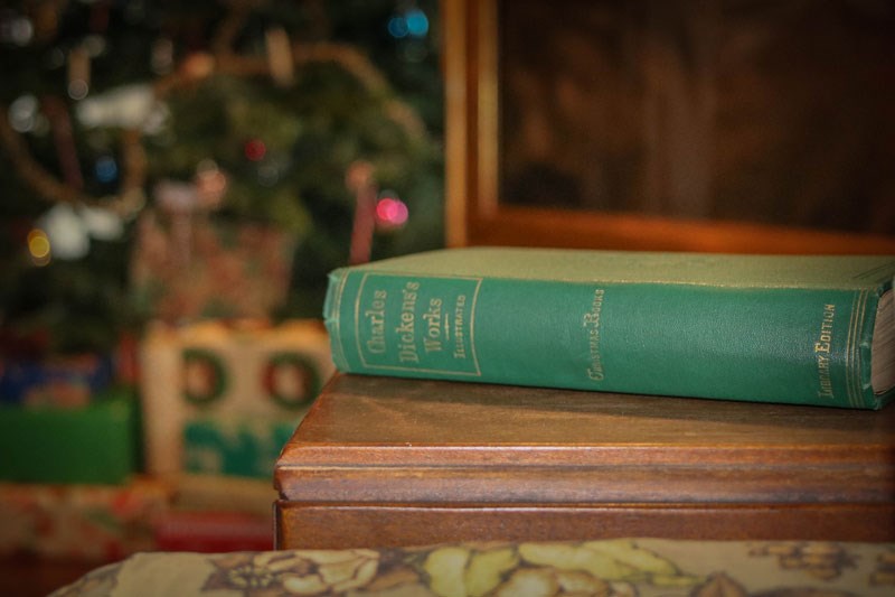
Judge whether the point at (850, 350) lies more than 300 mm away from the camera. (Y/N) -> Y
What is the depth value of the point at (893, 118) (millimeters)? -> roughly 772 mm
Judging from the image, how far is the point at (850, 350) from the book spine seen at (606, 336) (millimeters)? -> roughly 86 mm
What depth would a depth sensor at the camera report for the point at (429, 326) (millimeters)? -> roughly 551 mm
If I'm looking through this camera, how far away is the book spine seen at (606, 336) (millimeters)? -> roughly 528 mm
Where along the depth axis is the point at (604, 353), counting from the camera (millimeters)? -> roughly 530 mm
